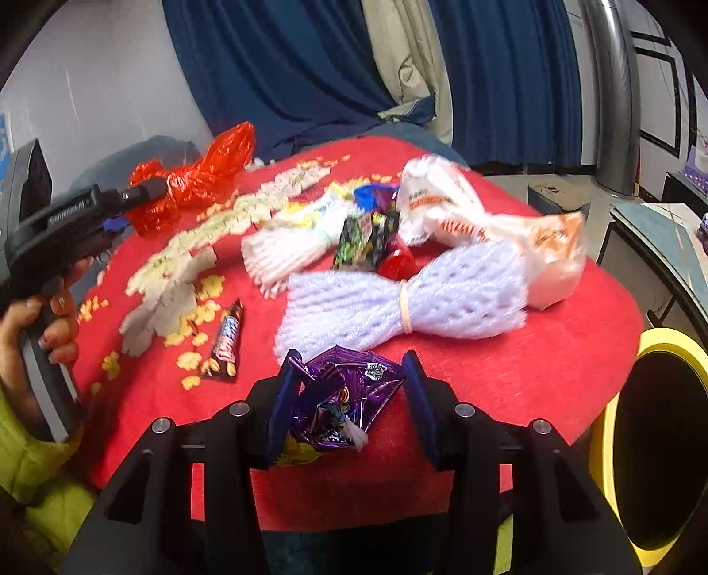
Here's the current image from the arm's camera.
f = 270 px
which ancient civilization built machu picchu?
the inca
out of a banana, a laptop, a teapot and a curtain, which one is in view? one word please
curtain
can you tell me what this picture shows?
a black gripper is holding a shiny purple wrapper over a red table with other wrappers and bundles of netting and white strands, while a hand at the left holds another gripping tool with a red plastic bag.
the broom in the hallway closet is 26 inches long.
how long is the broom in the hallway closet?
the broom is 26 inches long.
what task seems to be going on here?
clearing wrappers off a table
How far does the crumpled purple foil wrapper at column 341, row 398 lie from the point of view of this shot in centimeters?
About 11.0 cm.
